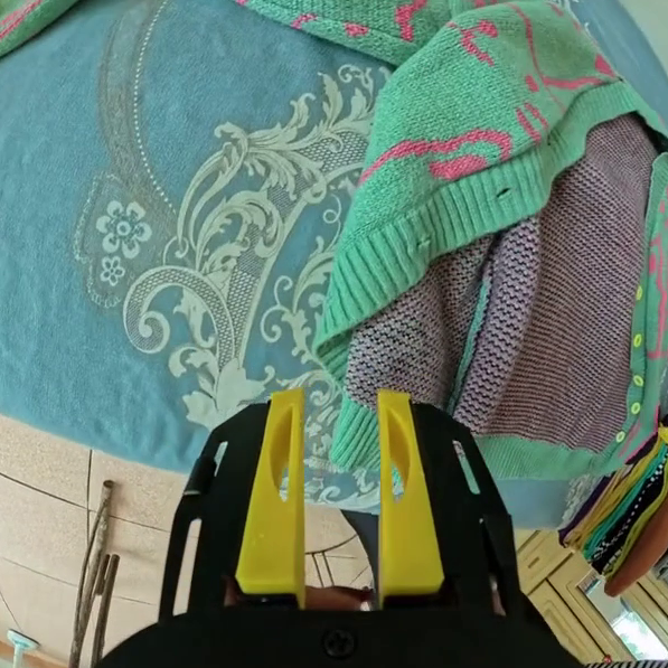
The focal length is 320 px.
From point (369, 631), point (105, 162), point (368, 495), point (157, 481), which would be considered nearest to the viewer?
point (369, 631)

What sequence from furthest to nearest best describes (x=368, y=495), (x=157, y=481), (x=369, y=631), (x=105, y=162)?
(x=157, y=481), (x=368, y=495), (x=105, y=162), (x=369, y=631)

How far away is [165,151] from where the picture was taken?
0.536 feet

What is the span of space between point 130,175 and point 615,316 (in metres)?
0.46

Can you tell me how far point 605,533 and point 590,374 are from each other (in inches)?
19.85

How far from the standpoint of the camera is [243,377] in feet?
0.70

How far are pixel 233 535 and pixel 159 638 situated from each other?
30 millimetres

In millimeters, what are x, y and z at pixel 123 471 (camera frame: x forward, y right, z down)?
(668, -565, 334)

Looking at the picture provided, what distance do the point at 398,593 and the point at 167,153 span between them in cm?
23.3

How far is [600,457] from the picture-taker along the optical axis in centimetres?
41.4

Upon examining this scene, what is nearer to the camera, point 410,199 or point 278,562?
point 278,562

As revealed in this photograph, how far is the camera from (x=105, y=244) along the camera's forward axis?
166mm

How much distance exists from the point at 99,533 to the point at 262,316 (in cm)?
95.3

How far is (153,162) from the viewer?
0.16 m

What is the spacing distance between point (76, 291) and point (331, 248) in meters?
0.17

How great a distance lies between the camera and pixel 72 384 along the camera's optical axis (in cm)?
17.4

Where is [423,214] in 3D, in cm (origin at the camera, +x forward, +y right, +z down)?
(18.0, 5.2, -7.3)

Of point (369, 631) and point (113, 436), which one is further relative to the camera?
point (113, 436)

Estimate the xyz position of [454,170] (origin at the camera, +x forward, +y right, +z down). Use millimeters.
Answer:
(175, 71, -102)

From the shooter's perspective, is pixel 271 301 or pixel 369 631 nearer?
pixel 369 631

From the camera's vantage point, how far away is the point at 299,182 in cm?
19.4

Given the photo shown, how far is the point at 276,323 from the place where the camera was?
214mm

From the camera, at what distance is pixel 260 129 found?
17.7 centimetres
